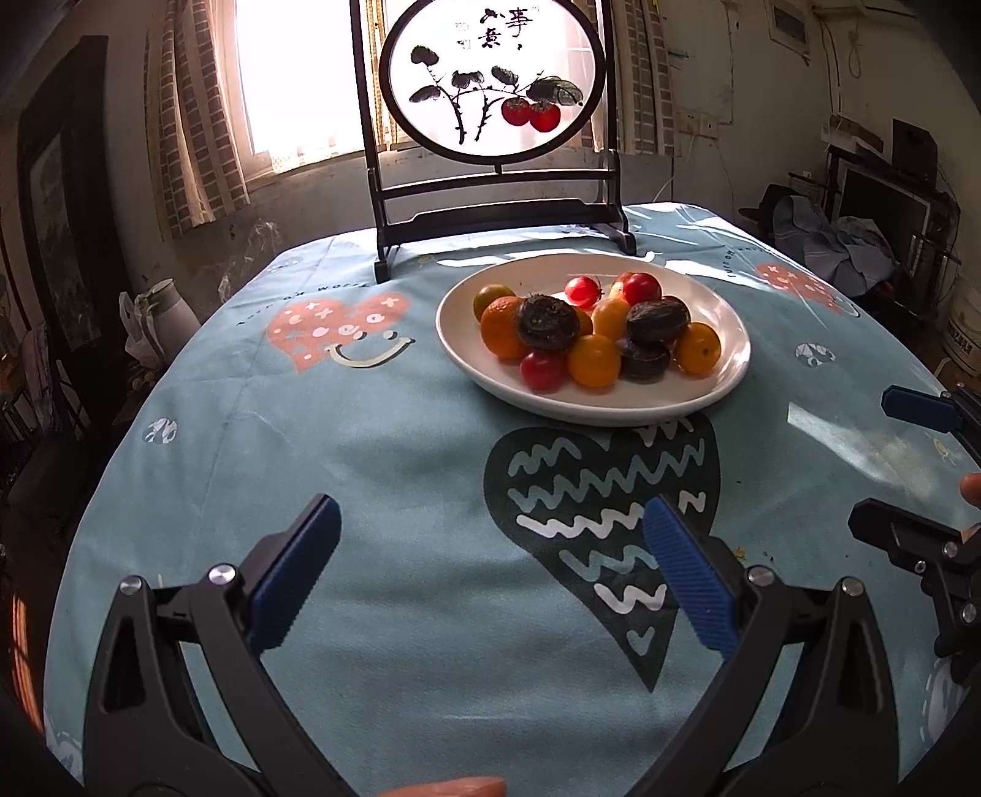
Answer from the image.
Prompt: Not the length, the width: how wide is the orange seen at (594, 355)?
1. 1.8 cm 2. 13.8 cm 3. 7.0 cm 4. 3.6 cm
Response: 4

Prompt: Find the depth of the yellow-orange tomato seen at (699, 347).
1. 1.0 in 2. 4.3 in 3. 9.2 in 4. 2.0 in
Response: 3

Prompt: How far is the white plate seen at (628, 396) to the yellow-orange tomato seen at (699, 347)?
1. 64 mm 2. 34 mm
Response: 1

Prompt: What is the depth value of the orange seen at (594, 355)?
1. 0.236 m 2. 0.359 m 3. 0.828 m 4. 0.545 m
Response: 1

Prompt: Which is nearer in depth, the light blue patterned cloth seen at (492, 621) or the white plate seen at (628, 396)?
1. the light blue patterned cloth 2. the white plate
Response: 1

